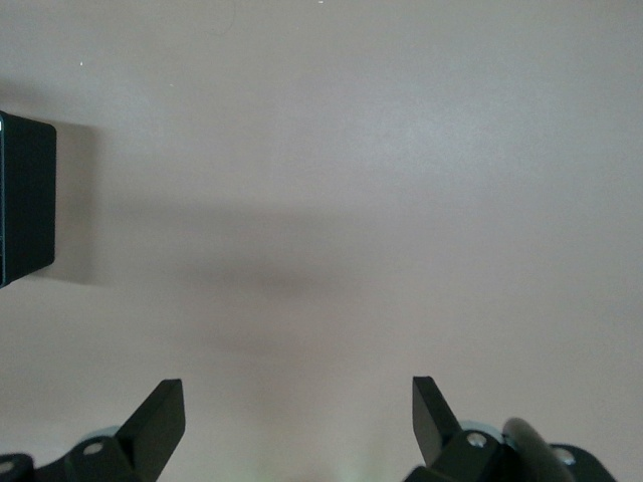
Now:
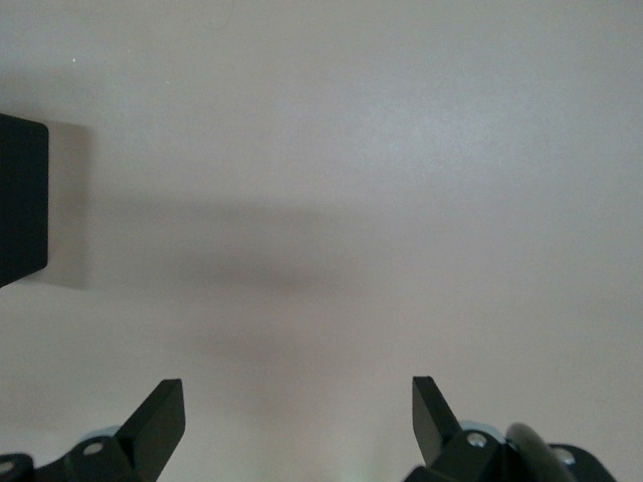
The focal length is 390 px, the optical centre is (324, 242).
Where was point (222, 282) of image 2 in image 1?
[224, 277]
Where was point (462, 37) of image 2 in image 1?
[453, 43]
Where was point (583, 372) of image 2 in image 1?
[570, 363]
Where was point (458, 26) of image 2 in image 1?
[450, 32]
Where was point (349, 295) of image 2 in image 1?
[345, 290]
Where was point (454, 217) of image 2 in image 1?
[446, 214]
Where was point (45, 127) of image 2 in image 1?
[53, 127]
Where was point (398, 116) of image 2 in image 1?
[392, 118]
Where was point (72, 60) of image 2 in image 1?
[80, 64]
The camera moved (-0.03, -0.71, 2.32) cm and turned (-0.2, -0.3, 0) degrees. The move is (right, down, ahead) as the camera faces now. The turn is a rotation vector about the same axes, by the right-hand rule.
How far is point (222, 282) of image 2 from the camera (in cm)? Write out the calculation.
In image 1: (224, 277)
Lens distortion: small
Corrected for the turn = (224, 277) rotated by (0.2, 0.3, 0) degrees = (226, 276)
Parallax in y = 276 - 282 = -6 px, too small to triangulate
Depth ~ 59.2 cm
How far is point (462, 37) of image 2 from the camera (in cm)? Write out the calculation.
In image 1: (453, 43)
Lens distortion: small
Corrected for the turn = (453, 43) rotated by (0.2, 0.3, 0) degrees = (456, 41)
Parallax in x = 456 - 462 = -6 px, too small to triangulate
Depth ~ 50.4 cm
